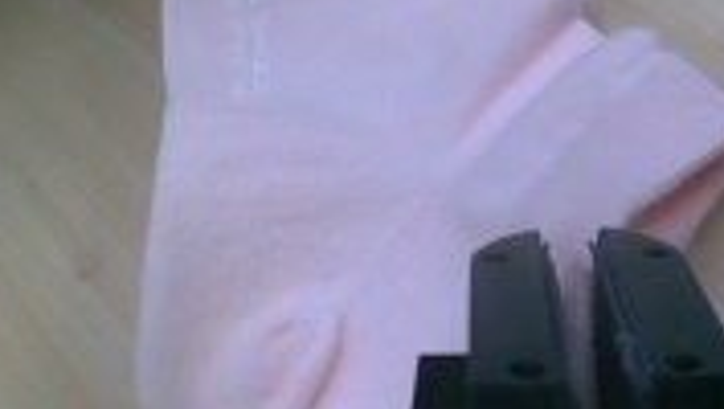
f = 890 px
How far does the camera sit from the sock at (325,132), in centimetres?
16.7 cm
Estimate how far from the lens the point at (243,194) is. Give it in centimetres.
15.5 cm
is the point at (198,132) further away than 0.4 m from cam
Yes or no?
no
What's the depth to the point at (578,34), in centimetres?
16.6 cm
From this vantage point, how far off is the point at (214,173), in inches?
6.3 in
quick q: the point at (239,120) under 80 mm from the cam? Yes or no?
no
